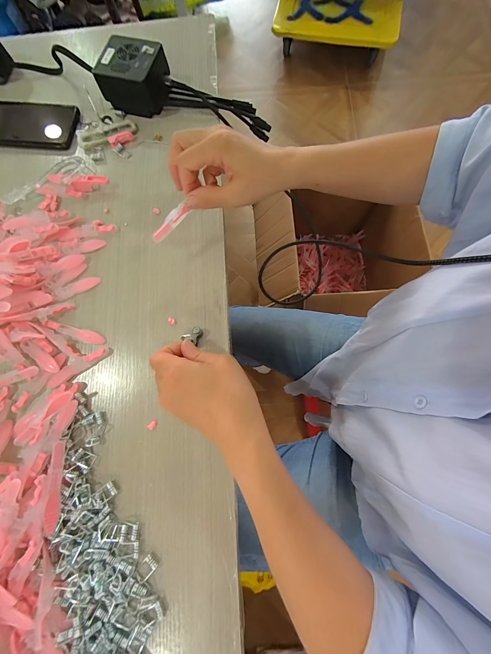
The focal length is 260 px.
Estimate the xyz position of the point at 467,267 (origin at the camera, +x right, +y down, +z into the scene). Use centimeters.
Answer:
(17.7, -4.7, 20.7)

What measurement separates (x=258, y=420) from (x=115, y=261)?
26.9cm

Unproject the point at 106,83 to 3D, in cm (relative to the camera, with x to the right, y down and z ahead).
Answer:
(-18.8, -33.0, 35.1)

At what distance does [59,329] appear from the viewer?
0.302 metres

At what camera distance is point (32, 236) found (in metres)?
0.330

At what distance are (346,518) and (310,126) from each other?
4.992ft

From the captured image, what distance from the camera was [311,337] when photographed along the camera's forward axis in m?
0.489

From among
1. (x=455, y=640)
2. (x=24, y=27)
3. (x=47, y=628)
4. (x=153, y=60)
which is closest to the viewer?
(x=455, y=640)

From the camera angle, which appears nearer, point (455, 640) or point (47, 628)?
point (455, 640)

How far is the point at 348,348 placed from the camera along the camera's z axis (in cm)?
37.5

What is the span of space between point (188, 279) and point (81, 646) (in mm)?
360

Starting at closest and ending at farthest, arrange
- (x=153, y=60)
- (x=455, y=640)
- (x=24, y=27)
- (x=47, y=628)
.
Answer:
(x=455, y=640) < (x=47, y=628) < (x=153, y=60) < (x=24, y=27)

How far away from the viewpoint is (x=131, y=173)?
36.1cm

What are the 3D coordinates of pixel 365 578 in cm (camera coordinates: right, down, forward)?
(9.2, 19.3, 19.8)

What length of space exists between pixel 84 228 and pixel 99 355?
0.558 ft

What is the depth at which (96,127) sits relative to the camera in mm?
373

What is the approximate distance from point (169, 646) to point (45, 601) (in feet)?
0.394

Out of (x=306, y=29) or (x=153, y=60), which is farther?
(x=306, y=29)

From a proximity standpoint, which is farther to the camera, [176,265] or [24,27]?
[24,27]

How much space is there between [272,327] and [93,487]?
0.375 meters

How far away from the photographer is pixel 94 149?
37.1 cm

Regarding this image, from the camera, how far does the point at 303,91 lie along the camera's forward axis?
1325mm

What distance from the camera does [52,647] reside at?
230 millimetres
